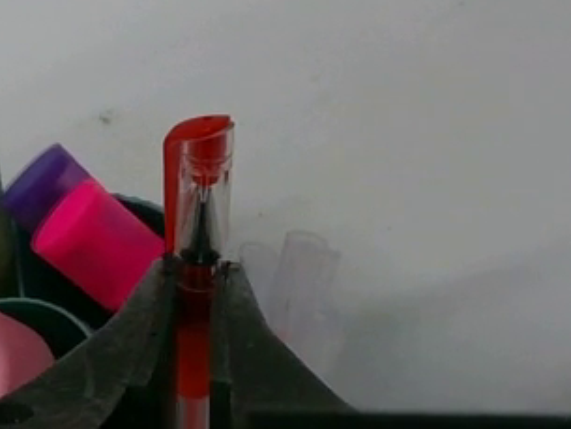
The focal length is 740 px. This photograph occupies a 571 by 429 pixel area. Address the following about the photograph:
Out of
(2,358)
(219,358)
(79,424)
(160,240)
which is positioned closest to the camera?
(79,424)

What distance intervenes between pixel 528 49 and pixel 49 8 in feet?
0.823

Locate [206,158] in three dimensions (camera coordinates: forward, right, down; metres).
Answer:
(0.132, -0.014, -0.010)

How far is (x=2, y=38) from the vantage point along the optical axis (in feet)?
1.286

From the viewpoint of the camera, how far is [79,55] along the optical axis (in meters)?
0.380

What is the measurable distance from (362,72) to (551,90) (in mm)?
85

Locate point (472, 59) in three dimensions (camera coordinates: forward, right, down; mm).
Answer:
(347, 86, -72)

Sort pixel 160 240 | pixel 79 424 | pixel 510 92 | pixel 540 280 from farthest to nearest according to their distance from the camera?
pixel 510 92 → pixel 540 280 → pixel 160 240 → pixel 79 424

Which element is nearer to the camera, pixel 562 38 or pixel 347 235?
pixel 347 235

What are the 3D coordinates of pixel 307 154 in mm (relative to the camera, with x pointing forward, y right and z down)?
(339, 10, -28)

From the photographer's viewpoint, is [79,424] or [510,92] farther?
[510,92]

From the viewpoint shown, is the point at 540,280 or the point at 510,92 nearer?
the point at 540,280

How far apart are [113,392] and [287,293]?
0.759ft

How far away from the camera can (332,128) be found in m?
0.343

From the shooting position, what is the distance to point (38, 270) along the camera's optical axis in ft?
0.717

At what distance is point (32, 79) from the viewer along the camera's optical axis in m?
0.378

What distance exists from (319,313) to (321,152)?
75mm

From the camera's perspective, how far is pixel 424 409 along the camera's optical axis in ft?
0.948

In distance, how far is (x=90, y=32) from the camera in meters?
0.385

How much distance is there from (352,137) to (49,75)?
0.164 m

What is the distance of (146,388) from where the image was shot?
0.085 meters

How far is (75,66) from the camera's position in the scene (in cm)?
37.8

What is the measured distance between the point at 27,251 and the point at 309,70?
0.183 m
